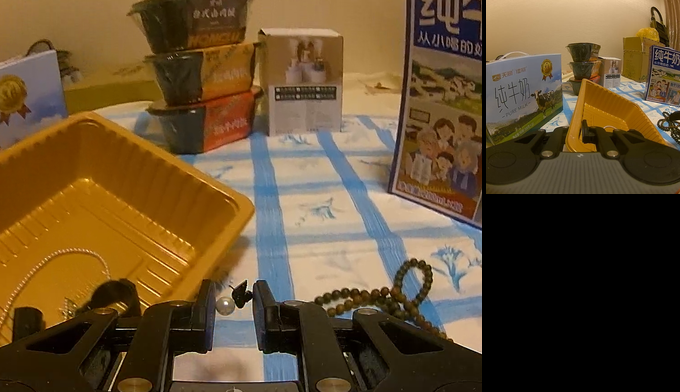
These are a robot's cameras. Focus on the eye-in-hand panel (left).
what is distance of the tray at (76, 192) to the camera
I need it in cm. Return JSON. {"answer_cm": 32.9}
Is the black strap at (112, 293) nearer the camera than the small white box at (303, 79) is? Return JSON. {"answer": true}
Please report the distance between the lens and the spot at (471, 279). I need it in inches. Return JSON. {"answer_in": 10.2}
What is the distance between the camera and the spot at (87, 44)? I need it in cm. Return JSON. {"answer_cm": 107.3}
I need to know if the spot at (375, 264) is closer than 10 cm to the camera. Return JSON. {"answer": false}
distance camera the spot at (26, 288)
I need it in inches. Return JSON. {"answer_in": 9.1}
